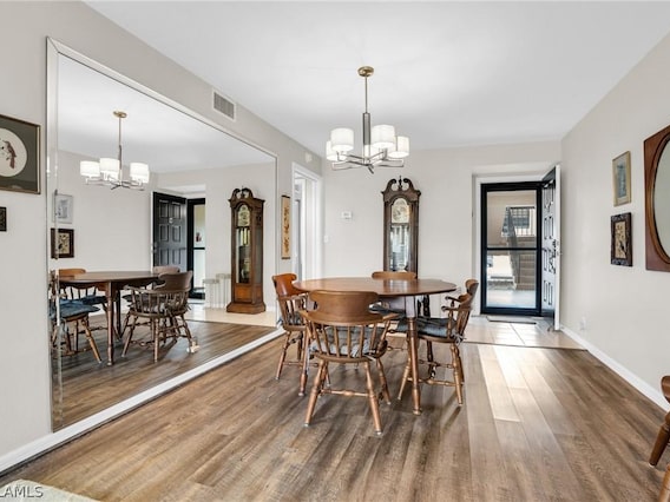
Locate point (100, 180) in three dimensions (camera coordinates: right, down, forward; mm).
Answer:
(-1590, -477, 2424)

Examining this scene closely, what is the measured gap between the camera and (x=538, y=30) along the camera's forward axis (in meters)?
2.40

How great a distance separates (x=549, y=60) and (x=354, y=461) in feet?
10.4

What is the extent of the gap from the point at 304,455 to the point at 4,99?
2.30 meters

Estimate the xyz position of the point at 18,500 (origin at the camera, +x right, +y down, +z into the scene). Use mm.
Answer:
(-1330, 1048, 1500)

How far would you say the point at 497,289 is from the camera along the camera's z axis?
581 centimetres

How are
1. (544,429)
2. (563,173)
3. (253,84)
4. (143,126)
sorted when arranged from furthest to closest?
(563,173), (253,84), (143,126), (544,429)

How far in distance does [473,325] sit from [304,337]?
10.6 feet

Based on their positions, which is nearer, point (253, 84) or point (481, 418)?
point (481, 418)

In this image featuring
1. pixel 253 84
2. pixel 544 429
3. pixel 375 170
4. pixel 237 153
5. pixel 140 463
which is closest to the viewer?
pixel 140 463

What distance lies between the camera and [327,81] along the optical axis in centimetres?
313

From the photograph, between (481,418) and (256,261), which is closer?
(481,418)

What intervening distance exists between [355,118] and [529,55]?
5.93 ft

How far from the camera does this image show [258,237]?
443 centimetres

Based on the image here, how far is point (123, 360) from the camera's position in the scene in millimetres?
2878

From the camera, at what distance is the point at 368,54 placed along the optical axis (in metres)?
2.69

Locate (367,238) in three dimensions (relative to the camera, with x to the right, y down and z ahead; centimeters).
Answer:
(52, -20, 566)

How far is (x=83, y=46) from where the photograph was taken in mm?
2115

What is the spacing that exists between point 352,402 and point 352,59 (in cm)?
256

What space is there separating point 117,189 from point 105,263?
55cm

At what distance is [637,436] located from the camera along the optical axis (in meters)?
2.04

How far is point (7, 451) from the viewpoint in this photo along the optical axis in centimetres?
173
